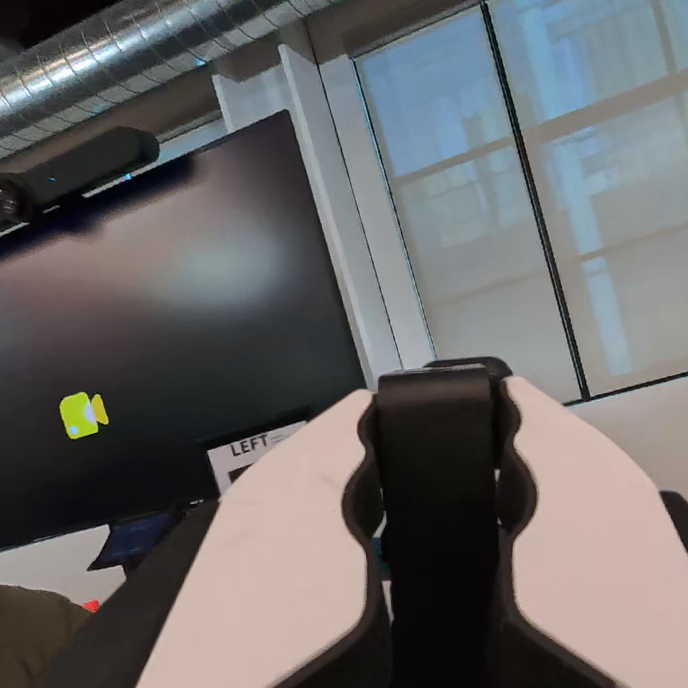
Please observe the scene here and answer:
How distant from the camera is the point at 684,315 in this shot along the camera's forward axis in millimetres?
2610

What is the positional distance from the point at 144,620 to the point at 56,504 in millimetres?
2224

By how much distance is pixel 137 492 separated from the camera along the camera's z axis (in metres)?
1.91

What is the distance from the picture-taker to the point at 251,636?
7.0 centimetres

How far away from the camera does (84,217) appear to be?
6.424ft

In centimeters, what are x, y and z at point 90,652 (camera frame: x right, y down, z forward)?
(-3.0, 3.8, 7.2)

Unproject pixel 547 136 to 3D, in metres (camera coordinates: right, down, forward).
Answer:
(1.045, -1.017, 2.898)

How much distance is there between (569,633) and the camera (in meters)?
0.06

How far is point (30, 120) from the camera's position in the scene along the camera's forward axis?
3123mm

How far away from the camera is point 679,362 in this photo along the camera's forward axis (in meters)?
2.60

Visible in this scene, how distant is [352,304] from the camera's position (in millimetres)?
2892

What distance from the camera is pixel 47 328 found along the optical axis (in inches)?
79.68

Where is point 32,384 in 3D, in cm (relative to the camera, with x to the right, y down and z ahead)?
(-96.7, 15.9, 205.9)
